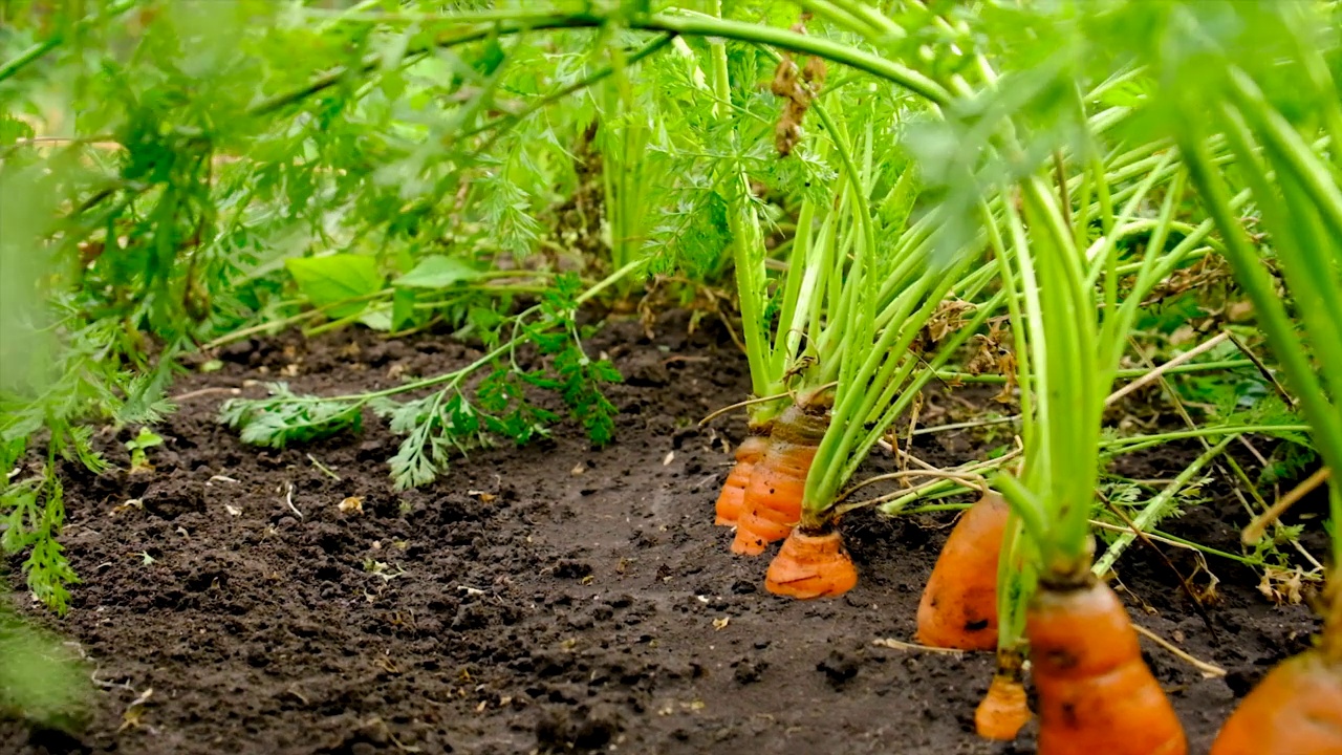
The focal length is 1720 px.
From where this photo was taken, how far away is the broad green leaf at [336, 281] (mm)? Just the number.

996

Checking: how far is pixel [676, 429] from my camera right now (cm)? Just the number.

88.0

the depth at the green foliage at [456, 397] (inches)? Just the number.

33.2

